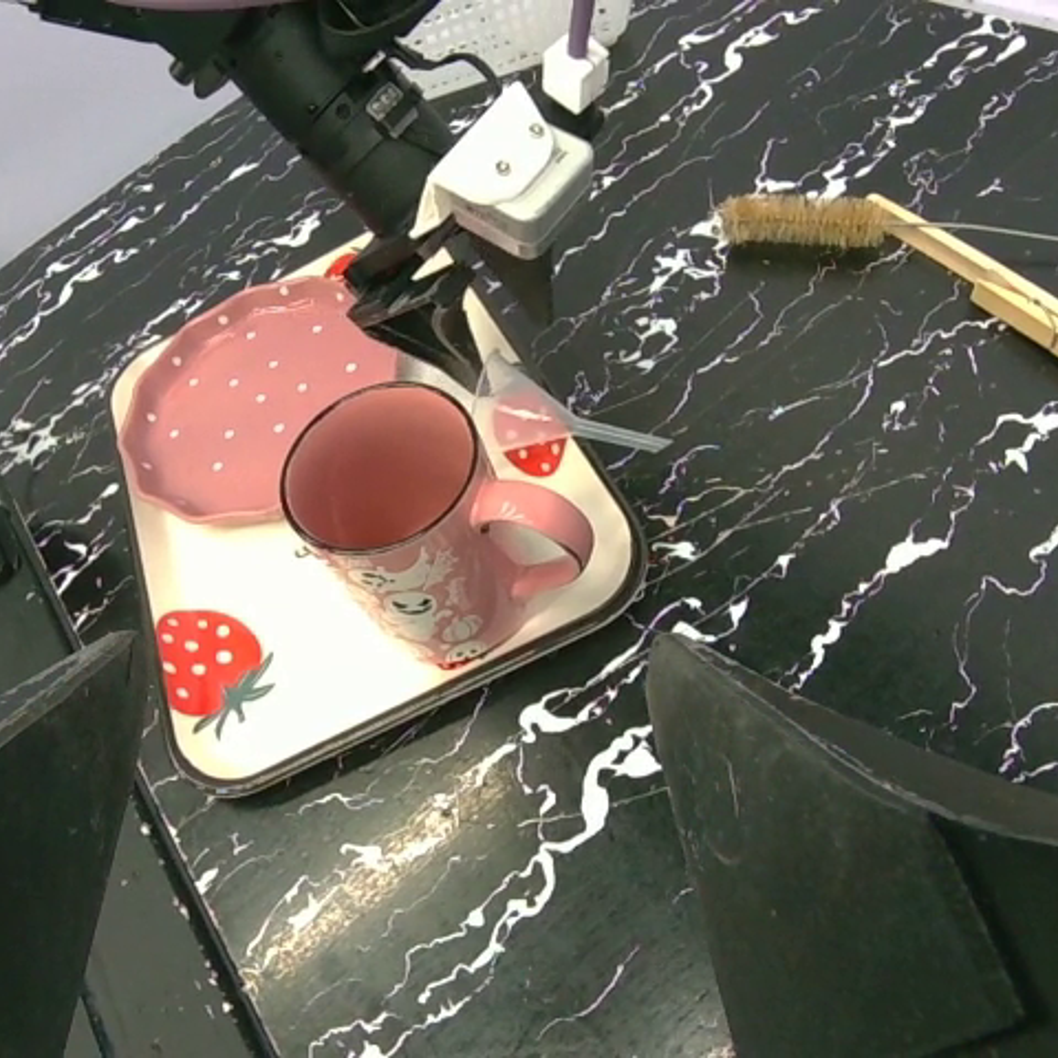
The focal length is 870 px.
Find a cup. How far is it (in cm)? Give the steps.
Location: (393, 494)
Edge pixels: (325, 412), (524, 611)
Span in the image = sqrt((524 - 325)^2 + (611 - 412)^2) = 281 px
Real span ≈ 13.2 cm
Depth = focal length * real span / span in the image = 870 * 13.2 / 281 = 40.9 cm
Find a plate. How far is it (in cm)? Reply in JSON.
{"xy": [217, 413], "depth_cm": 56.9}
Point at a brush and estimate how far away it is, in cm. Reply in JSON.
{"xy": [840, 225], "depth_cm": 48.0}
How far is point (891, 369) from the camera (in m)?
0.442
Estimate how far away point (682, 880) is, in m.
0.350
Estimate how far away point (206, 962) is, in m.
0.394
